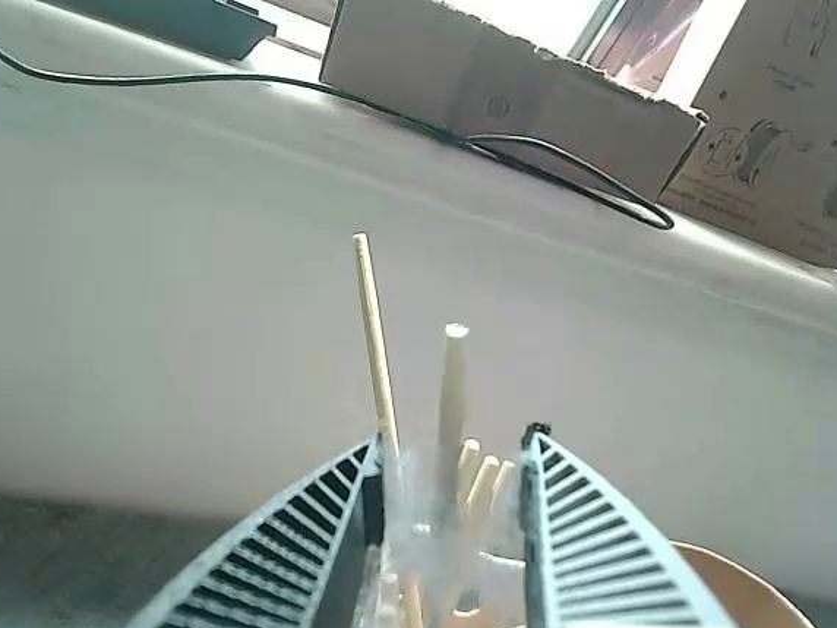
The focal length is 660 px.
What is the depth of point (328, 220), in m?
0.34
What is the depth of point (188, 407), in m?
0.39
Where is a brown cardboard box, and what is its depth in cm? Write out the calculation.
Location: (417, 57)
Edge pixels: (334, 24), (682, 159)
Size in the image = sqrt((682 - 334)^2 + (159 - 24)^2) = 373 px
Physical size ≈ 18.1 cm
Distance from the camera = focal length * physical size / size in the image = 660 * 18.1 / 373 = 32.0 cm
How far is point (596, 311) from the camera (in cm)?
40.3
